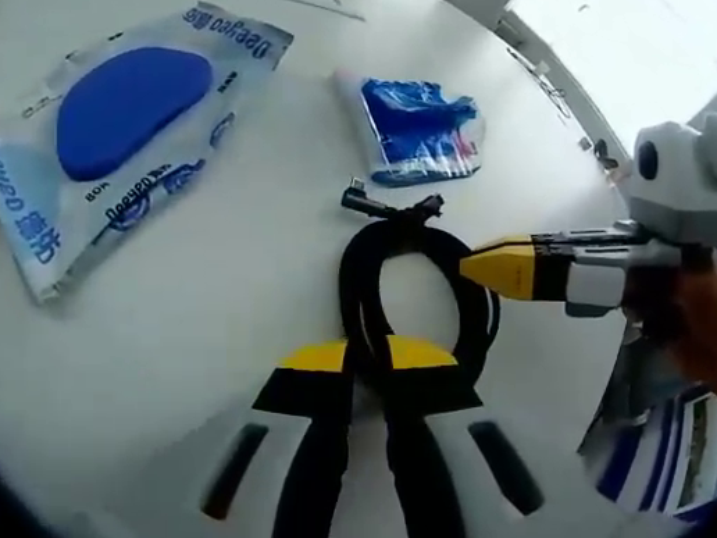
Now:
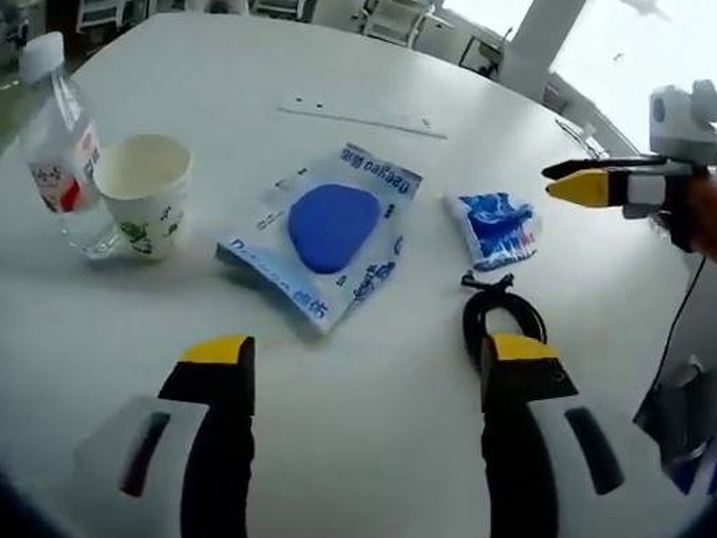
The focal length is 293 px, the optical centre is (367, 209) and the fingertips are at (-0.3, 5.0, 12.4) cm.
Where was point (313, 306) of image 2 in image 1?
[43, 239]
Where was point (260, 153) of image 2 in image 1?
[87, 30]
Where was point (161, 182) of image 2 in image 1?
out of view
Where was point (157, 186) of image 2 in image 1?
out of view
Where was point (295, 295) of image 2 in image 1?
[22, 220]
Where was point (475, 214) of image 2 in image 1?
[378, 91]
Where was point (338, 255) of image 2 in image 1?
[111, 148]
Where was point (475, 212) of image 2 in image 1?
[379, 88]
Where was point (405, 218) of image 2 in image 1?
[256, 93]
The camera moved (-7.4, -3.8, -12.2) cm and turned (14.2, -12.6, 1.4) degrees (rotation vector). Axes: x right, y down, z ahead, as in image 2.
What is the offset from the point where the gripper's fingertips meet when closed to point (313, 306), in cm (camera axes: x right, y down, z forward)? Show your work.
Same point in image 1: (43, 239)
Lens distortion: too large to triangulate
Estimated depth ≈ 20.4 cm
Right of the camera ≈ -4.0 cm
Down from the camera ≈ 7.1 cm
Offset = (right, down, depth) − fingertips = (-4.0, 7.1, 20.4) − (-0.3, 5.0, 12.4) = (-3.7, 2.1, 8.0) cm
Would closing now pinch that exact spot? no
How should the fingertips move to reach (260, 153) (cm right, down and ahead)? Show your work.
Same point in image 1: (87, 30)
Lens distortion: too large to triangulate
Estimated depth ≈ 31.3 cm
Right of the camera ≈ -12.2 cm
Down from the camera ≈ -6.4 cm
Offset = (right, down, depth) − fingertips = (-12.2, -6.4, 31.3) − (-0.3, 5.0, 12.4) = (-11.9, -11.4, 18.9) cm
Would closing now pinch that exact spot? no
